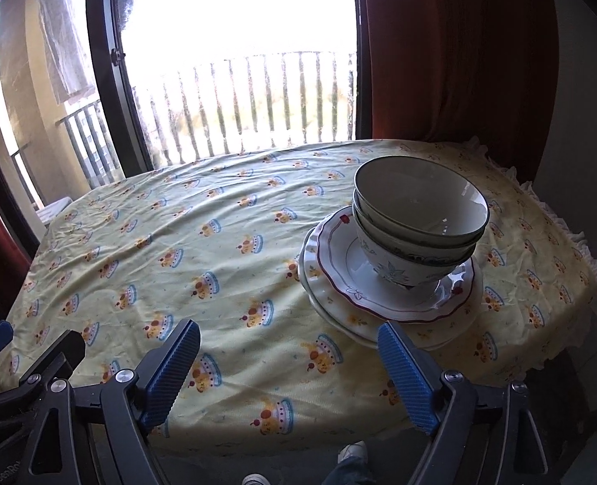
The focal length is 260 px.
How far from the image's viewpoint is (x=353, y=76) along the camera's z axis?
69.9cm

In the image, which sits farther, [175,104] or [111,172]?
[111,172]

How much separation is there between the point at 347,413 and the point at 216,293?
0.20 meters

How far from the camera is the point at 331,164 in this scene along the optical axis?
1.726ft

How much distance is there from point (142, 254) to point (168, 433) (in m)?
0.26

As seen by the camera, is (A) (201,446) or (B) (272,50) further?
(B) (272,50)

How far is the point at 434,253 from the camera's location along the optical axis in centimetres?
16.9

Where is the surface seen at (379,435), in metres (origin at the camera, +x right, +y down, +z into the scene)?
(0.078, 0.177, 0.179)

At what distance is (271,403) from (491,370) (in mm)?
229

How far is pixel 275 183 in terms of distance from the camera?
0.47m

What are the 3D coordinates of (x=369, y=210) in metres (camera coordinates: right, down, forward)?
(0.054, -0.024, 0.188)

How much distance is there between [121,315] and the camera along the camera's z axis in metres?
0.26

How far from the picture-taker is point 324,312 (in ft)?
0.73

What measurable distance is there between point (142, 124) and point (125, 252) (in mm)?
560

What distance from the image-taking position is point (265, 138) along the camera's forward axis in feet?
2.64

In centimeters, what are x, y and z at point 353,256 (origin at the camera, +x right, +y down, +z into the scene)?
(6.2, 1.5, 28.1)

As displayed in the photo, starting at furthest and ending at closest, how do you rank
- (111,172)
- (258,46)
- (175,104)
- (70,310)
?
(111,172), (175,104), (258,46), (70,310)

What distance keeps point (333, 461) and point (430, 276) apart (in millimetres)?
814

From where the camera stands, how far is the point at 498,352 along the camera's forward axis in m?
0.20

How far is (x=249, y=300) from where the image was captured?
0.28 metres

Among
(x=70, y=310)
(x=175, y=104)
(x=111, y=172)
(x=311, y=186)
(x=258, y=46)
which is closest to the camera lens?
(x=70, y=310)

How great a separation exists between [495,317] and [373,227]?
21.3cm

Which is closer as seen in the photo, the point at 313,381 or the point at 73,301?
the point at 313,381
